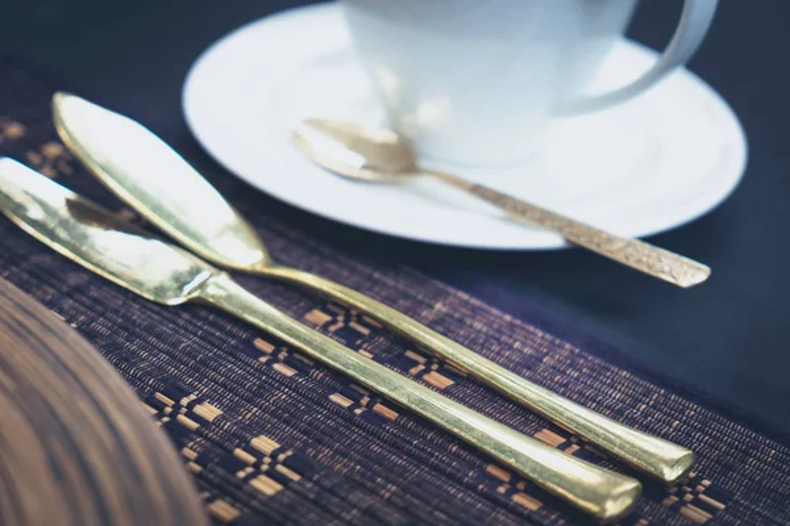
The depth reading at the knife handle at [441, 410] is 0.279 metres.
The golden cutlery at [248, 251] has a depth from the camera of 0.325 metres.
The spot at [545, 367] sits 0.306 metres from the camera.
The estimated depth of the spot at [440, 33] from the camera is 0.346 metres.
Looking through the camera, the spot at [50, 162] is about 0.364 metres away.
